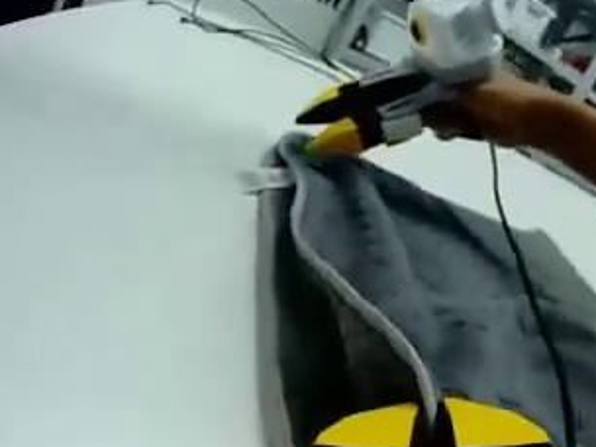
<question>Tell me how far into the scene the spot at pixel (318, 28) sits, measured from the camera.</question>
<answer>260.6 centimeters</answer>
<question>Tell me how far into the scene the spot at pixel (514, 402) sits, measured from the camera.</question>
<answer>17.3 centimeters</answer>
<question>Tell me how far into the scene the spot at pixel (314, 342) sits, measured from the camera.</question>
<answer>18.9 centimeters</answer>
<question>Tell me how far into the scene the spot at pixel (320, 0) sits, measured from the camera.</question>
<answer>250.9 centimeters</answer>
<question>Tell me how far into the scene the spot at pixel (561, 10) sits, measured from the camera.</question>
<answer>234.5 centimeters</answer>
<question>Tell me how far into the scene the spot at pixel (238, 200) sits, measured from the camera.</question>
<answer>28.0 centimeters</answer>
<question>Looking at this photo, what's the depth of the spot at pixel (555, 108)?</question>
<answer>29.6 centimeters</answer>
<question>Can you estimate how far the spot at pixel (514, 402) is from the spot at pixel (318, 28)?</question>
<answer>280.6 centimeters</answer>
